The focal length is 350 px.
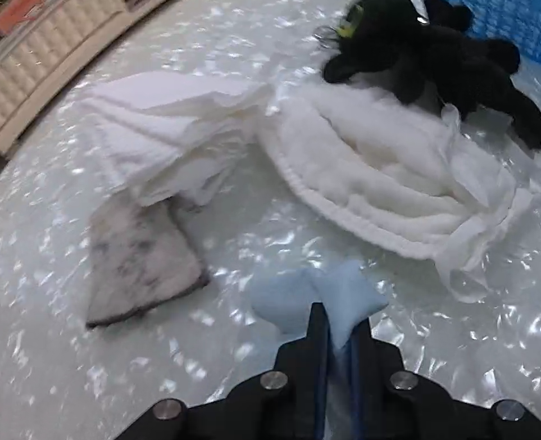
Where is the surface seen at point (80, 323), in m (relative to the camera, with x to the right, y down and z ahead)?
(-0.140, 0.072, 0.212)

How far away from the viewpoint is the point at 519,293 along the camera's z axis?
0.465 ft

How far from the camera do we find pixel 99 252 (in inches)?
8.72

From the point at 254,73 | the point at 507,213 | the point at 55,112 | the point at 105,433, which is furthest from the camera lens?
the point at 55,112

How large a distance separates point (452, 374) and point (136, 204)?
21.8cm

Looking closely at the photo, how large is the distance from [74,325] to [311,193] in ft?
0.627

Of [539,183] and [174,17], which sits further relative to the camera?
[174,17]

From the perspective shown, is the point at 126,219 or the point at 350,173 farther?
the point at 126,219

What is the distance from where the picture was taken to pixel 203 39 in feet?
1.034

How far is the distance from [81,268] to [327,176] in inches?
7.55

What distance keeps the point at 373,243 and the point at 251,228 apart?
73 millimetres

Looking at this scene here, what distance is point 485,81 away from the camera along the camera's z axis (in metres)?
0.161

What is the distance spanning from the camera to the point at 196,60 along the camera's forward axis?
0.978 ft

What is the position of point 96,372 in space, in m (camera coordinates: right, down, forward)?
(-0.121, 0.098, 0.193)

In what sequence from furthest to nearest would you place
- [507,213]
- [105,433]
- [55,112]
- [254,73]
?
[55,112] → [254,73] → [105,433] → [507,213]

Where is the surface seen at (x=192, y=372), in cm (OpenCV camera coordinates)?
(-4.6, 8.4, 17.6)

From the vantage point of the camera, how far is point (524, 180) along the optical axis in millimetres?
164

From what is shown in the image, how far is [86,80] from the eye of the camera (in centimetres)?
35.8

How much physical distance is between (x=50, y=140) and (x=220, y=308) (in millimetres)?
297

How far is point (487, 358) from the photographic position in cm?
13.5

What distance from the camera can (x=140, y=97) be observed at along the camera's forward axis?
0.212m

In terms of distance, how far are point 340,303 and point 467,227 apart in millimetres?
82
